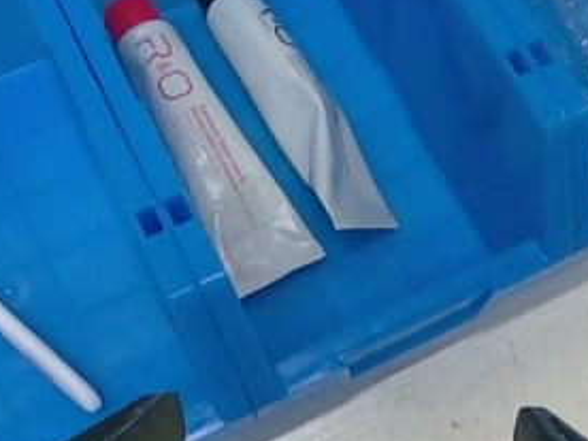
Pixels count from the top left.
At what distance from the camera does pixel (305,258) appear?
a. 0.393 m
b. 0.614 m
a.

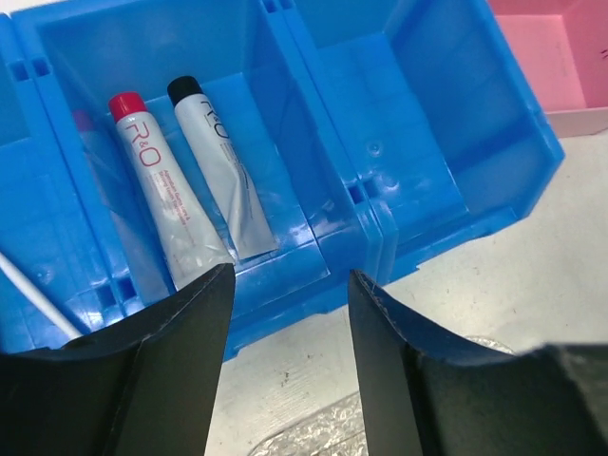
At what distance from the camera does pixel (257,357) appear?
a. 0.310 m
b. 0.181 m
a.

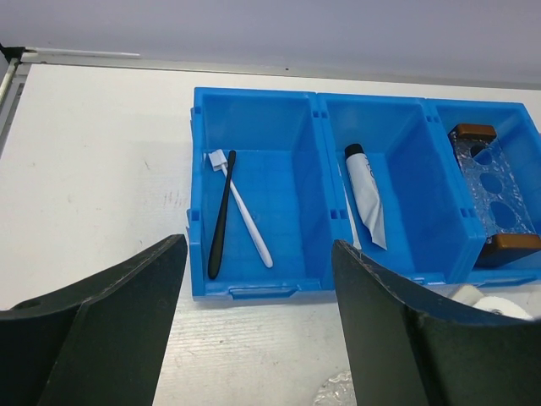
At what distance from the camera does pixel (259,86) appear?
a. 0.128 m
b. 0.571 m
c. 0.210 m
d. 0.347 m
b.

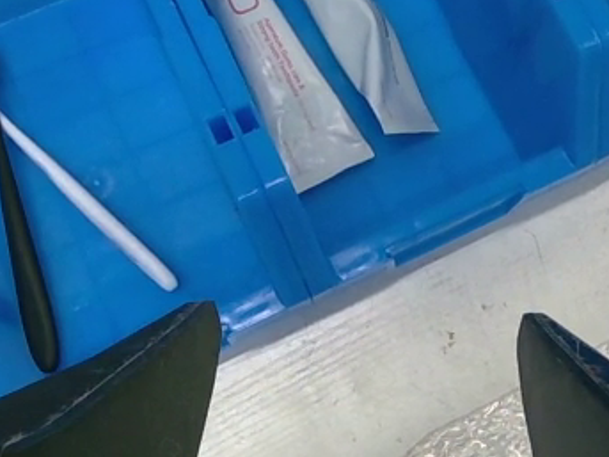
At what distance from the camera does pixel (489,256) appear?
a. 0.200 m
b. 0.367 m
b.

